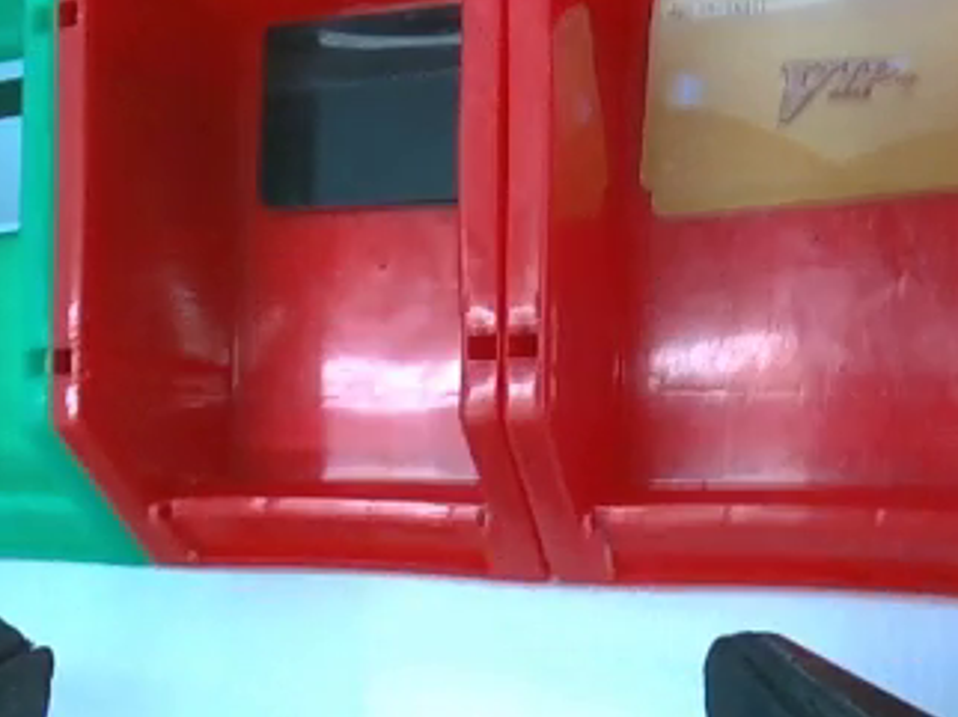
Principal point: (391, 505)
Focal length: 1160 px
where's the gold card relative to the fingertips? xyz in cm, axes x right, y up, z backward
[11.6, 13.0, -14.9]
